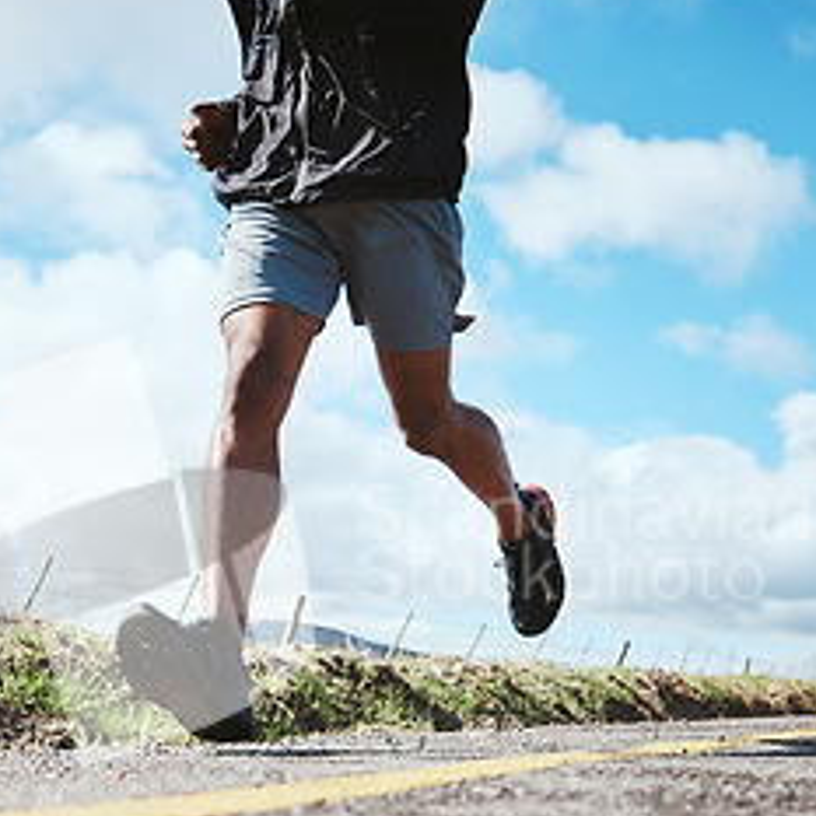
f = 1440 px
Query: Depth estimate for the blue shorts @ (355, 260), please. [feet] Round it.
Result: About 7 feet.
